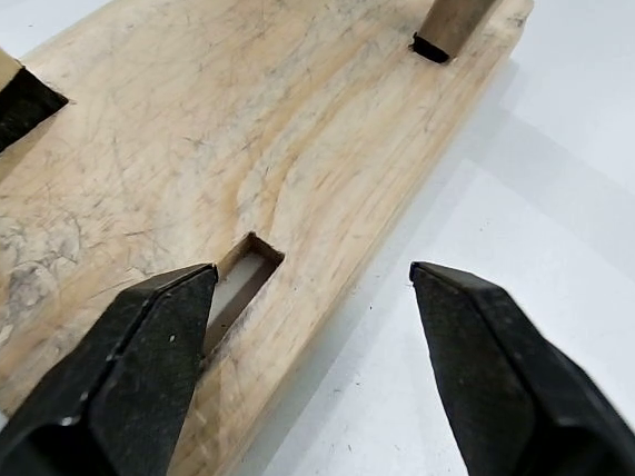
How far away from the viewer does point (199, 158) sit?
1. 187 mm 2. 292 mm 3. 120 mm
3
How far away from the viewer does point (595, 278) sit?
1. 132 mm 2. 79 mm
1
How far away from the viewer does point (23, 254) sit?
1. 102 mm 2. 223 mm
1
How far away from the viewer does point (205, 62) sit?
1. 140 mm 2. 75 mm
1
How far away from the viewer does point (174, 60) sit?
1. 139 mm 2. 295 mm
1
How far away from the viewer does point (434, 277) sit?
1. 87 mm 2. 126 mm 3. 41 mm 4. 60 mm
1
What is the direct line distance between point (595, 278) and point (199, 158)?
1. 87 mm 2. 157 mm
2
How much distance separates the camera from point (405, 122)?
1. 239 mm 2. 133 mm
2
